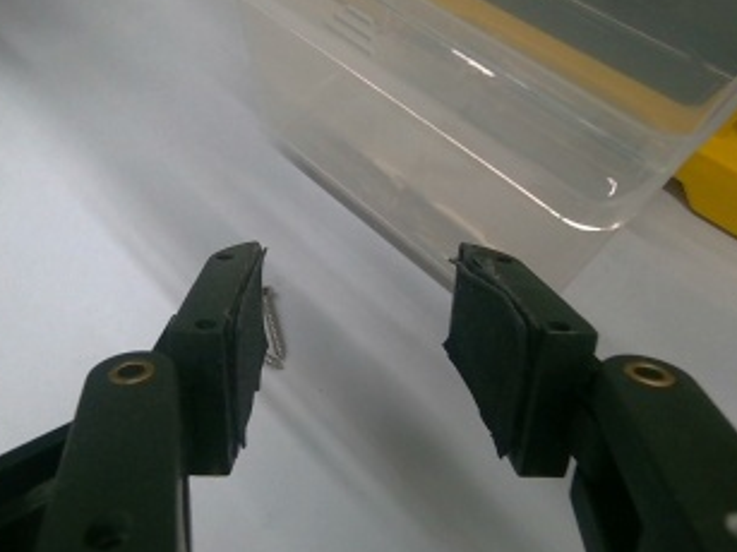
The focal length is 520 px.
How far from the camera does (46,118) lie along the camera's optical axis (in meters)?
0.205

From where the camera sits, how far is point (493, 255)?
0.101m

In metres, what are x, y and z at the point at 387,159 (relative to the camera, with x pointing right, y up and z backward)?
(0.007, 0.046, -0.207)

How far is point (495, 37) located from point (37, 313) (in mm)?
203

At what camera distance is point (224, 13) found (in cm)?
24.6

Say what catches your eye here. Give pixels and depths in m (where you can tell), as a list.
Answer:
- drawer (483, 118): 0.221 m
- screw (274, 330)

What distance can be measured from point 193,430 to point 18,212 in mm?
157

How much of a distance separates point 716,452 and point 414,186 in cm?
15.3

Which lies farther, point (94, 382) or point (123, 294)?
point (123, 294)

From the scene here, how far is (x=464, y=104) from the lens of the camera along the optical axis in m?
0.224

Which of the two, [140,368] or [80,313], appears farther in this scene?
[80,313]

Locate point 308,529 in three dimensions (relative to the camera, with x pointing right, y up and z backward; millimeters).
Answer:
(-17, -69, -141)

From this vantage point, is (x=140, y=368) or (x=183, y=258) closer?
(x=140, y=368)

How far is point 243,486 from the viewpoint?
0.145m

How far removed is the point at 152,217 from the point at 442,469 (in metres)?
0.131

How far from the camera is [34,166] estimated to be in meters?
0.192

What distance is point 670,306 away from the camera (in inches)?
7.22

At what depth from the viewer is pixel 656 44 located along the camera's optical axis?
18.5 cm
